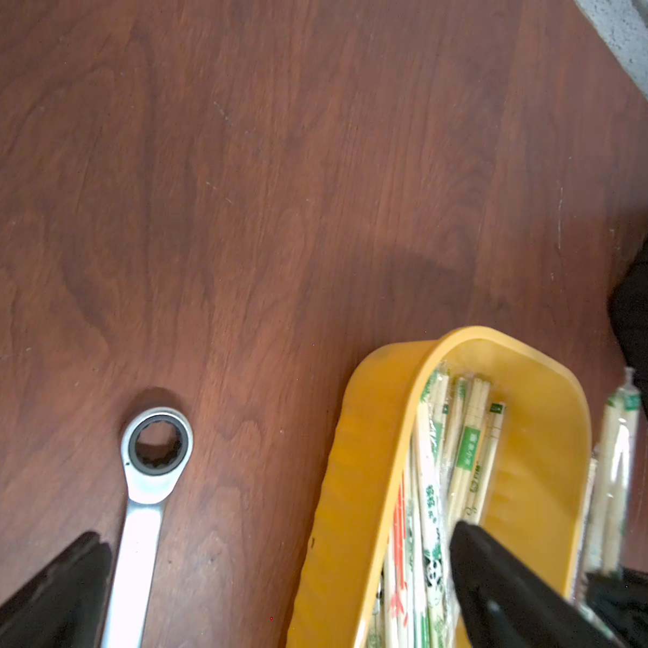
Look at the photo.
**Work out how far left or right the silver wrench is from the claw.**
59 millimetres left

**How far should I advance the hand so its fingertips are level with the silver wrench?**
About 54 millimetres

